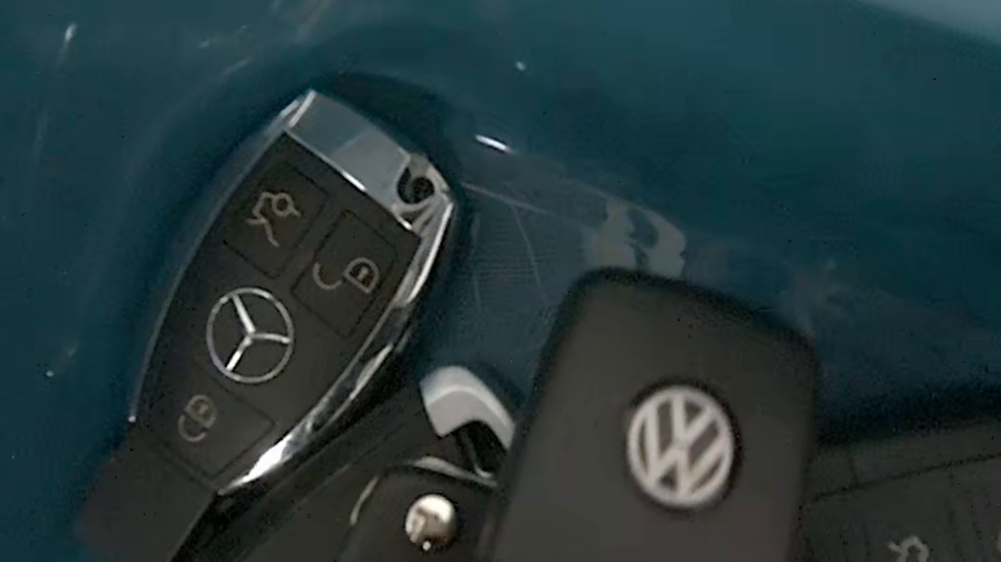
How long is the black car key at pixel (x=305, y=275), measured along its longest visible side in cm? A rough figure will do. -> 6 cm.
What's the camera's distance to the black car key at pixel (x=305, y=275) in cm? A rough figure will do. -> 13 cm.
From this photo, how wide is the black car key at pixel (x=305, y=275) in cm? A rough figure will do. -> 3 cm.
